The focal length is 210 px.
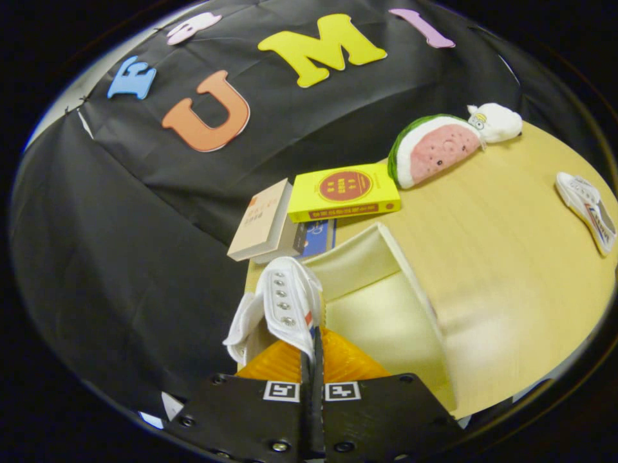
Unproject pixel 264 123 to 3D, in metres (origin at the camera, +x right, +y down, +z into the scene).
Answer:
(-0.153, -0.420, 0.598)

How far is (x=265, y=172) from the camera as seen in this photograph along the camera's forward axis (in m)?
0.734

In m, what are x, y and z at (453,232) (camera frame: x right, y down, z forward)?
(0.289, 0.001, 0.342)

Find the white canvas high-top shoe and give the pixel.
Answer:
(287,305)

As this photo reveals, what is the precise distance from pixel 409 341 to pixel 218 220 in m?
0.897

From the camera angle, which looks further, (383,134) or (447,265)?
(383,134)

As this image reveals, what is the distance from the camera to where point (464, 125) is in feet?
1.138

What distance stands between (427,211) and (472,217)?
0.110 m

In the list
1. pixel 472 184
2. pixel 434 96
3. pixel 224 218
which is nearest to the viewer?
pixel 472 184

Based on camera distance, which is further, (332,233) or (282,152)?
(282,152)

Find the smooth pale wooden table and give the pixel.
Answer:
(512,257)

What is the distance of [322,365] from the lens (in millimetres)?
87

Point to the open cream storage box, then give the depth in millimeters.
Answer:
(380, 303), 333 millimeters

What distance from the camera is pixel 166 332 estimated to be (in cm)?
57.0

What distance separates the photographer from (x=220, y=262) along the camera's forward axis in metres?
0.915

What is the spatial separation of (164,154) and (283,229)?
65.7cm

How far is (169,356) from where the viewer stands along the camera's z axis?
20.54 inches

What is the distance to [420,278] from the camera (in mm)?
333

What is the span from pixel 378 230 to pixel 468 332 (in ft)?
0.813

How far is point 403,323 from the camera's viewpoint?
0.287 m
